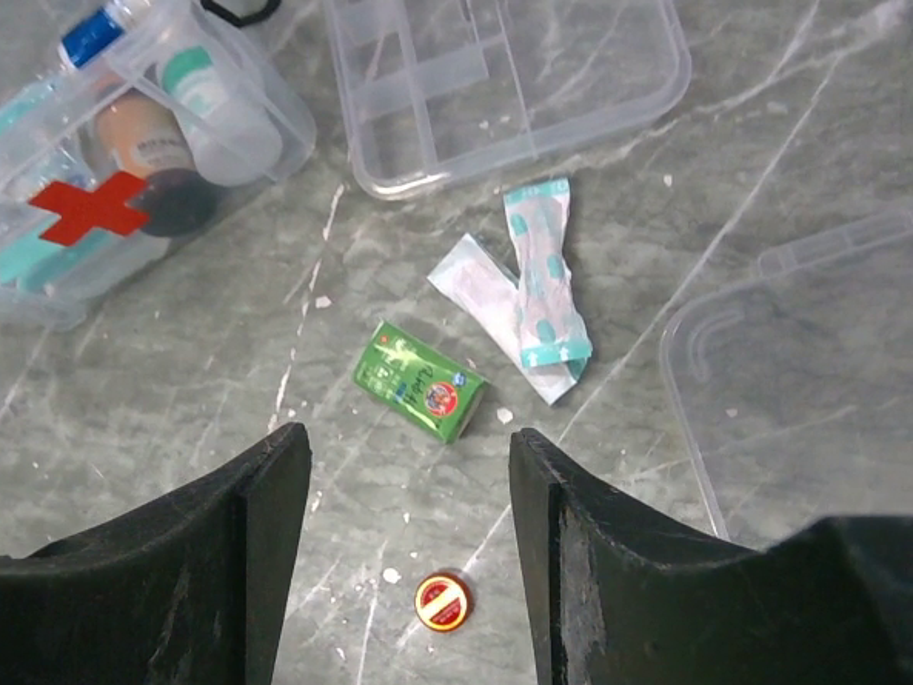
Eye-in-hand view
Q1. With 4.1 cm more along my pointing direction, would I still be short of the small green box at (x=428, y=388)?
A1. Yes.

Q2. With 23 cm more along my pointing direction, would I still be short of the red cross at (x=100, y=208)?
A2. No.

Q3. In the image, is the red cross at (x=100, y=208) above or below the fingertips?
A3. Above.

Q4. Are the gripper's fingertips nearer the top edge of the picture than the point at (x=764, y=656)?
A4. Yes.

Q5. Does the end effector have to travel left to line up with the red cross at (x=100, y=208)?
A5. Yes.

